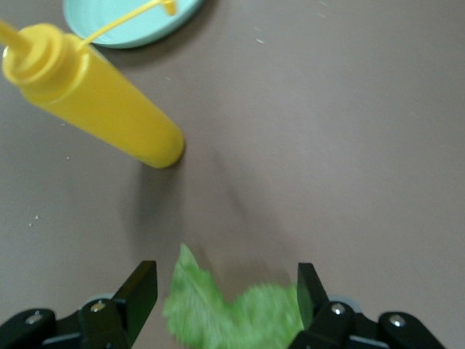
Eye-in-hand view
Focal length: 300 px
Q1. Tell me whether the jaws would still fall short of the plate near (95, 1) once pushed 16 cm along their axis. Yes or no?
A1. Yes

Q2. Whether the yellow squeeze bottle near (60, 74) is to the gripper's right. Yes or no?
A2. No

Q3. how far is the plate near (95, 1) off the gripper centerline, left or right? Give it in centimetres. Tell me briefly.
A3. Something like 19 cm to the left.

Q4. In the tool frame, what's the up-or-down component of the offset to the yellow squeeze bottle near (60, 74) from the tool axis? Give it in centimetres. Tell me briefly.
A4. Looks like 11 cm up.

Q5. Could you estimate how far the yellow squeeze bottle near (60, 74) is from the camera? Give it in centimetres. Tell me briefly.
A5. Roughly 16 cm from the viewpoint.

